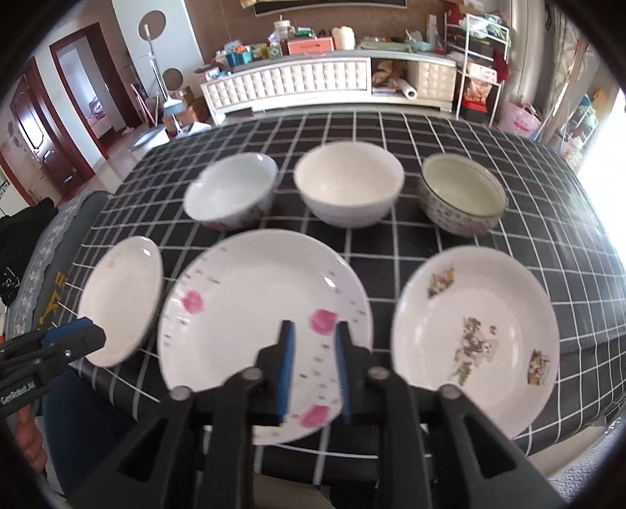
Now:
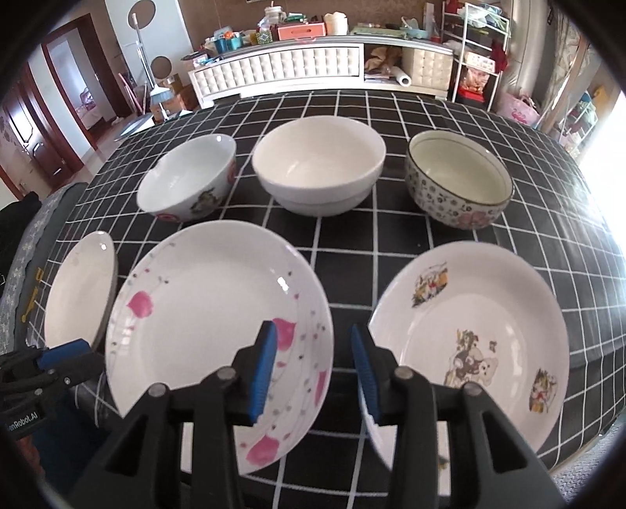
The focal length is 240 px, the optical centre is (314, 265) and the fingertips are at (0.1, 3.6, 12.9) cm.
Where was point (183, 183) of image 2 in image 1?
[226, 197]
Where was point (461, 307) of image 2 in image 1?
[466, 299]
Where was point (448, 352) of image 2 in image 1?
[457, 334]
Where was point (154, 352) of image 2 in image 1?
[208, 343]
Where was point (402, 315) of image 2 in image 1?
[418, 306]
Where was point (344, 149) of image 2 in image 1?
[368, 172]
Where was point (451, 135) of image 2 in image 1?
[456, 157]
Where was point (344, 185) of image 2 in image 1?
[370, 203]
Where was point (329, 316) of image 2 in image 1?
[367, 306]
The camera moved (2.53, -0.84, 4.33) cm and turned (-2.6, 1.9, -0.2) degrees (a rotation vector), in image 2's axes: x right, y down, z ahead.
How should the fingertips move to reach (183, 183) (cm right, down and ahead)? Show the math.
In image 1: (226, 197)
Lens distortion: too large to triangulate
Depth ≈ 23.1 cm
Right of the camera ≈ -14.9 cm
Down from the camera ≈ -9.3 cm
Offset = (right, down, depth) - fingertips = (-14.9, -9.3, 23.1) - (0.1, 3.6, 12.9) = (-15.0, -12.9, 10.2) cm
Would the fingertips close on that exact spot? no
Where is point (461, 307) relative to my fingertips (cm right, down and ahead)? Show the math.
In image 1: (466, 299)
Lens distortion: large, but it mostly cancels out here
With the camera's turn undone = (466, 299) rotated by (2.6, -1.9, 0.2) degrees = (454, 288)
Shift in y = 288 - 307 = -19 px
Pixels from centre = 288 - 265 = 23 px
Depth = (focal length * move down - pixels from centre * move ahead) / shift = (240 * (-0.84) - 23 * 4.33) / (-19) = (-201.6 - 99.59) / (-19) = -301.19 / (-19) = 15.9 cm
Right of the camera ≈ 11.4 cm
Down from the camera ≈ 3.2 cm
Offset = (right, down, depth) - fingertips = (11.4, 3.2, 15.9) - (0.1, 3.6, 12.9) = (11.3, -0.4, 3.0) cm
Would the fingertips close on that exact spot? no
